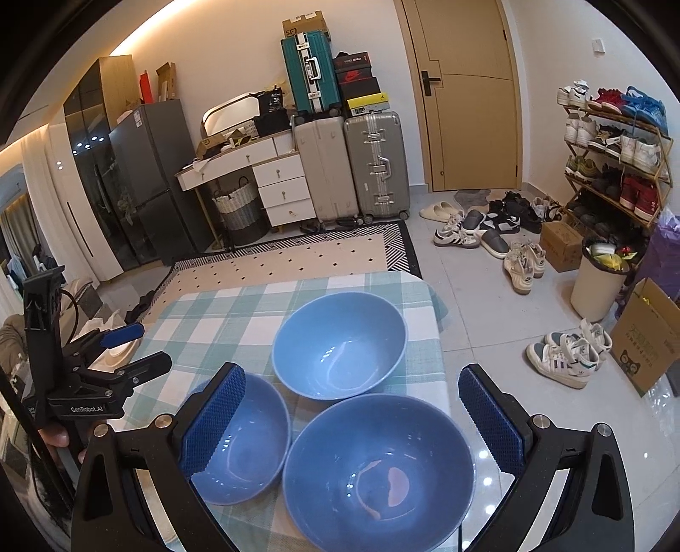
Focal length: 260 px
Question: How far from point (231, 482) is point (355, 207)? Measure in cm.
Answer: 208.5 centimetres

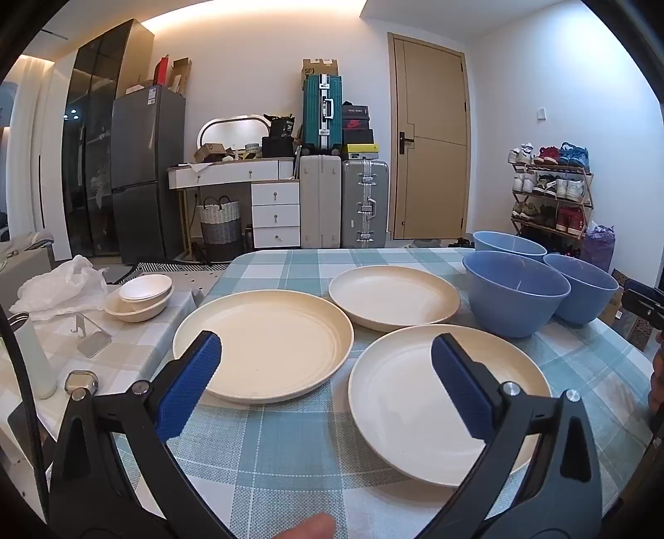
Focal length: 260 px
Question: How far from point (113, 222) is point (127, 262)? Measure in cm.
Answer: 53.4 centimetres

